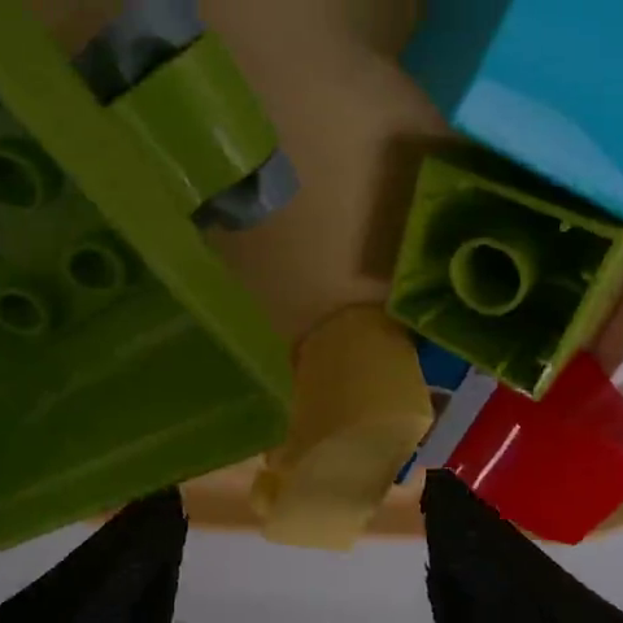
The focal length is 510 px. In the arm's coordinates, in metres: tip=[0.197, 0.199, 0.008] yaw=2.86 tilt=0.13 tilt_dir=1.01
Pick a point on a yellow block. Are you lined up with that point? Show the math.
Yellow block: pixel (347, 423)
Spot straight below the gripper: (306, 484)
Offset right in the image: about 0.007 m
Offset up in the image: about 0.016 m
Image right, in the arm's axes = (cos(yaw), sin(yaw)) = (cos(2.86), sin(2.86)) = (-0.961, 0.278)
Image up, in the arm's axes = (-sin(yaw), cos(yaw)) = (-0.278, -0.961)
Move = offset right * image right + offset up * image up = 0.007 * (-0.961, 0.278) + 0.016 * (-0.278, -0.961) = (-0.011, -0.013) m
Target = tip + move = (0.197, 0.199) + (-0.011, -0.013) = (0.186, 0.186) m
Distance to move = sqrt((-0.011)^2 + (-0.013)^2) = 0.017 m
Lined up (within 0.02 m)? 0.017 < 0.02, so yes
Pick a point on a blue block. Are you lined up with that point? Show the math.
Blue block: pixel (584, 112)
Spot straight below the gripper: (306, 484)
Offset right in the image: about 0.032 m
Offset up in the image: about 0.068 m
Image right, in the arm's axes = (cos(yaw), sin(yaw)) = (cos(2.86), sin(2.86)) = (-0.961, 0.278)
Image up, in the arm's axes = (-sin(yaw), cos(yaw)) = (-0.278, -0.961)
Move = offset right * image right + offset up * image up = 0.032 * (-0.961, 0.278) + 0.068 * (-0.278, -0.961) = (-0.050, -0.056) m
Target = tip + move = (0.197, 0.199) + (-0.050, -0.056) = (0.147, 0.143) m
Distance to move = sqrt((-0.050)^2 + (-0.056)^2) = 0.075 m
Lined up (within 0.02 m)? 0.075 >= 0.02, so no
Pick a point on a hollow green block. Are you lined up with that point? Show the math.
Hollow green block: pixel (500, 278)
Spot straight below the gripper: (306, 484)
Offset right in the image: about 0.033 m
Offset up in the image: about 0.039 m
Image right, in the arm's axes = (cos(yaw), sin(yaw)) = (cos(2.86), sin(2.86)) = (-0.961, 0.278)
Image up, in the arm's axes = (-sin(yaw), cos(yaw)) = (-0.278, -0.961)
Move = offset right * image right + offset up * image up = 0.033 * (-0.961, 0.278) + 0.039 * (-0.278, -0.961) = (-0.043, -0.028) m
Target = tip + move = (0.197, 0.199) + (-0.043, -0.028) = (0.154, 0.171) m
Distance to move = sqrt((-0.043)^2 + (-0.028)^2) = 0.051 m
Lined up (within 0.02 m)? 0.051 >= 0.02, so no
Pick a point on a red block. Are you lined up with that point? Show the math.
Red block: pixel (566, 447)
Spot straight below the gripper: (306, 484)
Offset right in the image: about 0.053 m
Offset up in the image: about 0.002 m
Image right, in the arm's axes = (cos(yaw), sin(yaw)) = (cos(2.86), sin(2.86)) = (-0.961, 0.278)
Image up, in the arm's axes = (-sin(yaw), cos(yaw)) = (-0.278, -0.961)
Move = offset right * image right + offset up * image up = 0.053 * (-0.961, 0.278) + 0.002 * (-0.278, -0.961) = (-0.051, 0.013) m
Target = tip + move = (0.197, 0.199) + (-0.051, 0.013) = (0.146, 0.212) m
Distance to move = sqrt((-0.051)^2 + 0.013^2) = 0.053 m
Lined up (within 0.02 m)? 0.053 >= 0.02, so no
